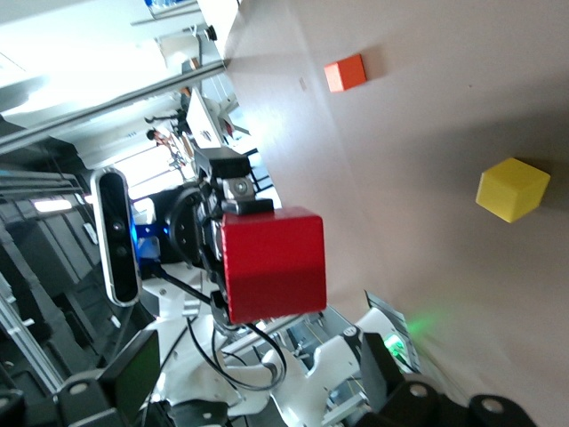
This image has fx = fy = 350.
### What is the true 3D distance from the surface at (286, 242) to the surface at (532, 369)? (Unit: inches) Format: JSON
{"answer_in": 22.8}

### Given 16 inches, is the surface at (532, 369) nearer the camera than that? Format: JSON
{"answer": false}

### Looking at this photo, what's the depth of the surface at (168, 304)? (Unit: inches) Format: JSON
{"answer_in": 16.2}

